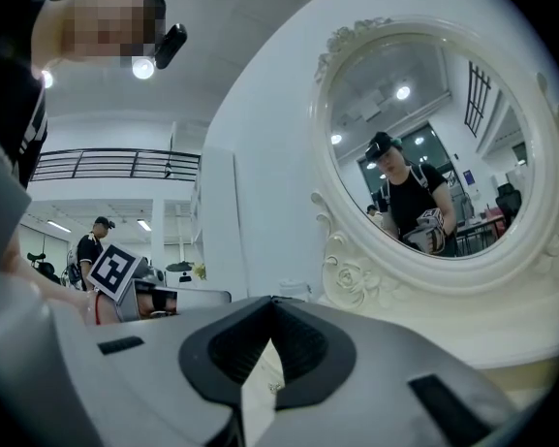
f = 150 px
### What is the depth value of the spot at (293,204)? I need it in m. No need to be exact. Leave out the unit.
0.55

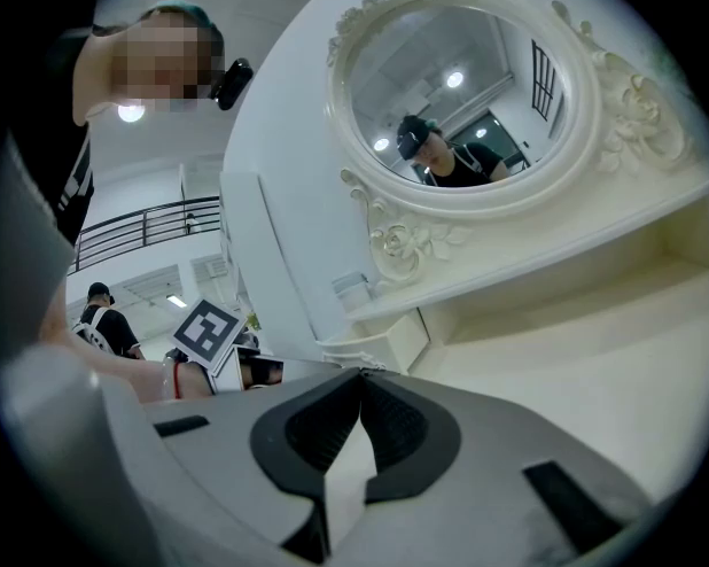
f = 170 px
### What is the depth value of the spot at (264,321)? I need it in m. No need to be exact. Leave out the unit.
0.80

